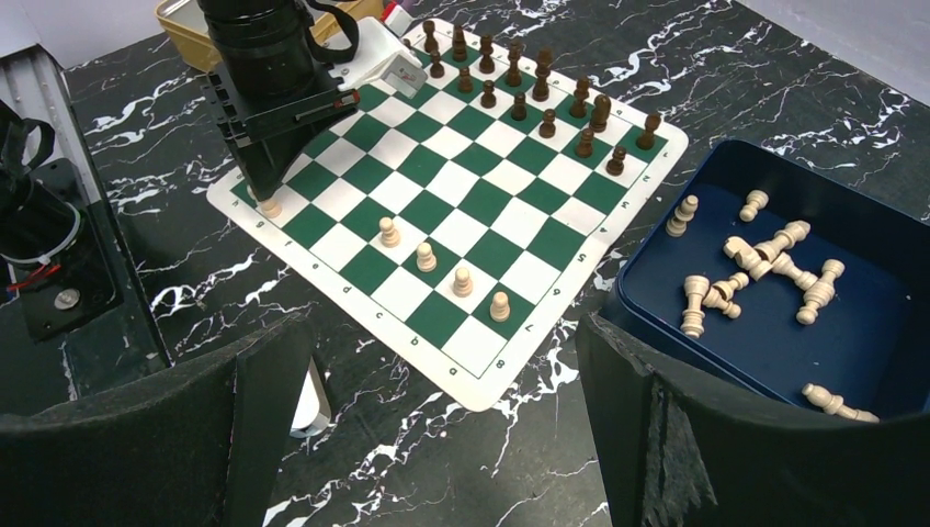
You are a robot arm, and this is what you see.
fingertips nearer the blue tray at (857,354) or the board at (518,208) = The board.
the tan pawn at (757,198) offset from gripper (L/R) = 10 in to the right.
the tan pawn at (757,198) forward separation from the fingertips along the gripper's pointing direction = 8 in.
